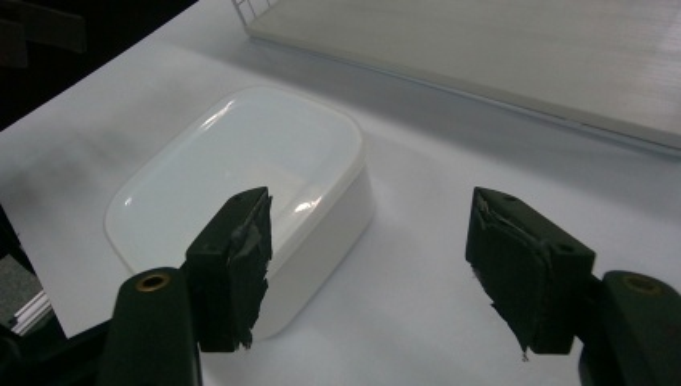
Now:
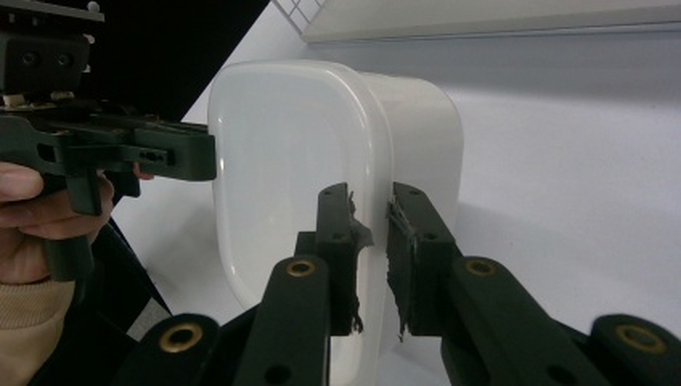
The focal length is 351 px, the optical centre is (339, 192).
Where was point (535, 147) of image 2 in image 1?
[416, 175]
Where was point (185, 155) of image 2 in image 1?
moved
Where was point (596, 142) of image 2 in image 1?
[458, 181]
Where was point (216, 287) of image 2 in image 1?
[95, 247]
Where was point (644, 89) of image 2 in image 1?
[496, 150]
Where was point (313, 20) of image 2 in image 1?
[261, 16]
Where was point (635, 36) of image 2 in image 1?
[499, 110]
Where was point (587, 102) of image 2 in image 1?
[459, 149]
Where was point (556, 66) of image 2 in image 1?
[445, 117]
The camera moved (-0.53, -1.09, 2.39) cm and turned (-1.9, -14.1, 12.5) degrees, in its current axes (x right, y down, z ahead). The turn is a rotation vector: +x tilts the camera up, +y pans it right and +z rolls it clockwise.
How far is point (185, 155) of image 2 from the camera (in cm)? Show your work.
Match in image 1: it moved, so can't triangulate
Depth ≈ 16.9 cm
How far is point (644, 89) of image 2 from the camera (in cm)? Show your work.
Match in image 1: (496, 150)
Lens distortion: small
Corrected for the turn = (496, 150) rotated by (1.9, 14.1, -12.5) degrees = (599, 82)
Parallax in x = 599 − 644 = -45 px
Pixels from centre = 599 − 339 = 260 px
Depth = (focal length × move right − pixels from centre × move ahead) / parallax = (351 × (-0.53) − 260 × 2.39) / (-45) = (-186.03 − 621.4) / (-45) = -807.43 / (-45) = 17.9 cm
